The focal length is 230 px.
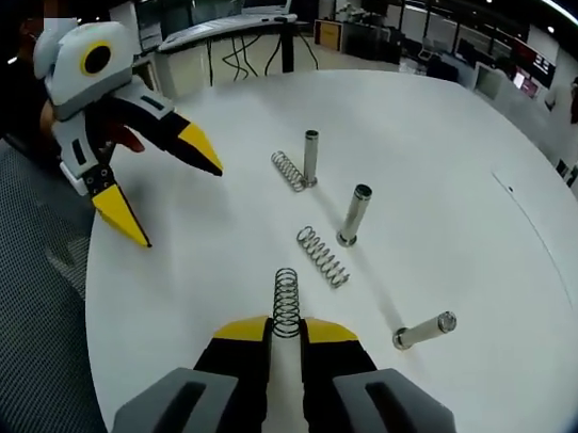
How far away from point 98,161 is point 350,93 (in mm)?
425

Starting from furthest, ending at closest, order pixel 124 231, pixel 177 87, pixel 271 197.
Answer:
pixel 177 87 → pixel 271 197 → pixel 124 231

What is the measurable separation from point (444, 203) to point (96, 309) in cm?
37.2

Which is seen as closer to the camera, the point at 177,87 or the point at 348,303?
the point at 348,303

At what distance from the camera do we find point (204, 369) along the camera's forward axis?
0.06m

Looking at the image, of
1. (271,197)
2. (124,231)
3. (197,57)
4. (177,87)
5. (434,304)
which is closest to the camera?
(124,231)

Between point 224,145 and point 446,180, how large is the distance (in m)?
0.29

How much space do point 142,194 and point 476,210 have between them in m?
0.40

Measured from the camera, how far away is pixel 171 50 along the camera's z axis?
0.27 meters

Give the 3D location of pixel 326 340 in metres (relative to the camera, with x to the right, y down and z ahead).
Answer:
(0.016, 0.052, 0.083)

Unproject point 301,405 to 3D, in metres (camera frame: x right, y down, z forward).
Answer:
(0.009, 0.121, 0.107)

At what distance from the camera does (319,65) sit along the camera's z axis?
2976 millimetres

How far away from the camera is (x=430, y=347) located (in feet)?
0.41

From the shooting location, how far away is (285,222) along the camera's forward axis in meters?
0.20

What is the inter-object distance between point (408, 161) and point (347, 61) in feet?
13.81

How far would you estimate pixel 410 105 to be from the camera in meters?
0.38

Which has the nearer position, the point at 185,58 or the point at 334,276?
the point at 334,276

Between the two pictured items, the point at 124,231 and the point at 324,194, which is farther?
the point at 324,194

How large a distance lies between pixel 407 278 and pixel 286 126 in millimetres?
243

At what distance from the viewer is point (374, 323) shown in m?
0.14

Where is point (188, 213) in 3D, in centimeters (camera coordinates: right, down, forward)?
(-9.6, -0.3, 20.2)

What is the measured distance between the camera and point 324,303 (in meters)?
0.15

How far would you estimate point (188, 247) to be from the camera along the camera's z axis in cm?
17.9
